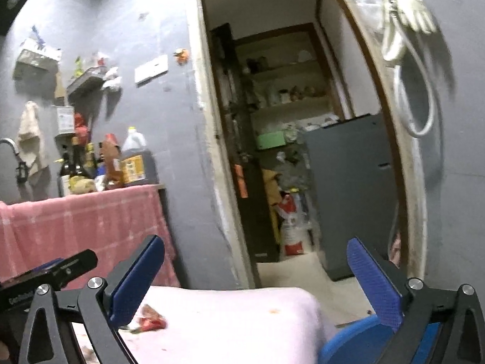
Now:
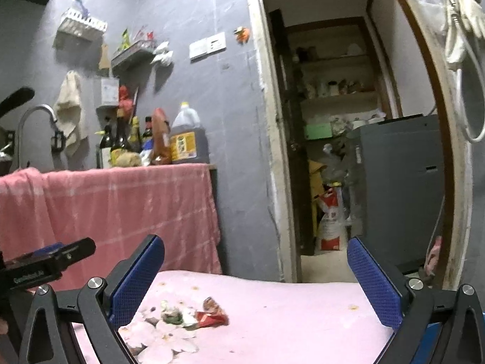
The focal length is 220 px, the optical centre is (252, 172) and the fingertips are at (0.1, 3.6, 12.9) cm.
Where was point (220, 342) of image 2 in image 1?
[158, 343]
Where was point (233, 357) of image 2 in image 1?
[166, 356]
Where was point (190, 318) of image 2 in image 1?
[134, 323]
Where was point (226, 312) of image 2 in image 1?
[164, 317]
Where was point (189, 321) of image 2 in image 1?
[133, 325]
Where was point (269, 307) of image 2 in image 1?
[203, 312]
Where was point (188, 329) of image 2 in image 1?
[133, 332]
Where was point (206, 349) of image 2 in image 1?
[145, 348]
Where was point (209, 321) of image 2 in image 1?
[150, 326]
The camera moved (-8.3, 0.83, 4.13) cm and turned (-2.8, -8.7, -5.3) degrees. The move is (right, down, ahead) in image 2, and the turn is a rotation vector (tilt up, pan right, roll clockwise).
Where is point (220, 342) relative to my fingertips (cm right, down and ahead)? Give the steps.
In image 1: (158, 343)
Lens distortion: too large to triangulate
Depth ≈ 21.4 cm
Right of the camera ≈ -4.1 cm
Down from the camera ≈ 21.4 cm
From the fingertips = (right, down, depth) − fingertips = (-4.1, 21.4, 21.4) − (0.1, 3.6, 12.9) = (-4.2, 17.8, 8.5) cm
If I closed now, would that point be between the fingertips? no
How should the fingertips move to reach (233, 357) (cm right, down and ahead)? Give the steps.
In image 1: (166, 356)
Lens distortion: too large to triangulate
Depth ≈ 18.3 cm
Right of the camera ≈ -2.1 cm
Down from the camera ≈ 21.1 cm
From the fingertips = (right, down, depth) − fingertips = (-2.1, 21.1, 18.3) − (0.1, 3.6, 12.9) = (-2.2, 17.5, 5.4) cm
If I closed now, would that point be between the fingertips? no
